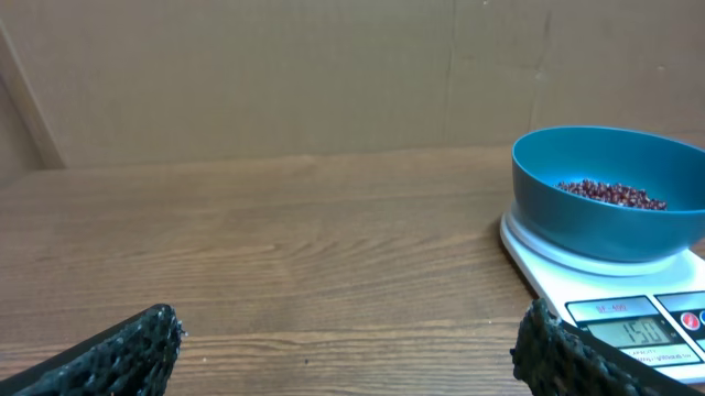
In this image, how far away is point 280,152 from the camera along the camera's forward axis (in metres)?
0.62

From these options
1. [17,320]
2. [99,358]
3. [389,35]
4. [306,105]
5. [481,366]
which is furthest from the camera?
[306,105]

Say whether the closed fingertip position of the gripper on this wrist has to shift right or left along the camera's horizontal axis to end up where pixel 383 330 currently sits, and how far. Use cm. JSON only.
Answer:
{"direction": "right", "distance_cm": 2.5}

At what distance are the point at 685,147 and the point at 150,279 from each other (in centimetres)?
53.0

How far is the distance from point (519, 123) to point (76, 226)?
2.220ft

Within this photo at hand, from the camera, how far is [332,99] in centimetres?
57.7

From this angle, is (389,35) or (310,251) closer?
(310,251)

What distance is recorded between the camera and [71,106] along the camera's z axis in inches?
22.42

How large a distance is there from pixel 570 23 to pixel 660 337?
0.47m

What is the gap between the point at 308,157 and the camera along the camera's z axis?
60.8 centimetres

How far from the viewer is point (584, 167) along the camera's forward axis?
1.278 ft

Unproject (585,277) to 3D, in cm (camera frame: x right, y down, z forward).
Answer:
(19.7, 6.7, 30.2)

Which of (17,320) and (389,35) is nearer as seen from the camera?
(17,320)

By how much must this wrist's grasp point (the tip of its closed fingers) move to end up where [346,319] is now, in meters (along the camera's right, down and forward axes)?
(-0.006, 0.070, 0.212)

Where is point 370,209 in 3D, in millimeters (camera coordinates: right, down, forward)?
(20, 13, 455)

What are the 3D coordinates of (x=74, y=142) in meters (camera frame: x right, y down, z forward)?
(-0.474, -0.096, 0.599)

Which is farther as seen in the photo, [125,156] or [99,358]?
[125,156]

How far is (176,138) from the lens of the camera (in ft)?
1.97

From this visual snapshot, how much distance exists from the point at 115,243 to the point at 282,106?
0.31 m

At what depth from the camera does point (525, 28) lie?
1.748ft

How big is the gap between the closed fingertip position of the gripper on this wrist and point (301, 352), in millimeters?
209

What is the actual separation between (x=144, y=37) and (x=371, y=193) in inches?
15.99

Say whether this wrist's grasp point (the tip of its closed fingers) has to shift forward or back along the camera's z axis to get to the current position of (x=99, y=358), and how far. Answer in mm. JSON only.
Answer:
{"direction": "back", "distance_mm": 28}

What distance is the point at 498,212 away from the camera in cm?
43.6

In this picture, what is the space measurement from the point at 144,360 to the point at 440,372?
0.23 meters

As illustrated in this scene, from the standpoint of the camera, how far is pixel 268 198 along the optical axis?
49.4 centimetres

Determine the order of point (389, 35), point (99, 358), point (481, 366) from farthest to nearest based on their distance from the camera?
point (389, 35) > point (481, 366) > point (99, 358)
